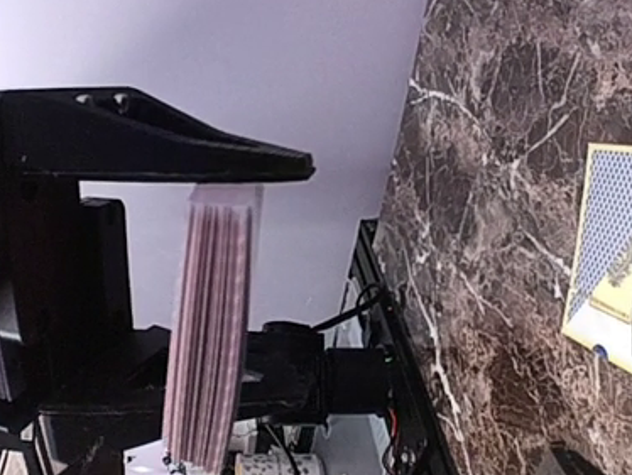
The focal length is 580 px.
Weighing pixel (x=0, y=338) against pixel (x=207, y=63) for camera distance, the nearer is pixel (x=0, y=338).
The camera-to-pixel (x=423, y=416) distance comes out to 446 millimetres.
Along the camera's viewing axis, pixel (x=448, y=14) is 452 millimetres out.
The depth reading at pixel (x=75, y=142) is 135 millimetres.
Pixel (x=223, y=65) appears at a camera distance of 555 millimetres.
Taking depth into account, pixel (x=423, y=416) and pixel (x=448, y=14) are 332 millimetres apart.
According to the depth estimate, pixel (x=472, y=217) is 400 millimetres from the camera.
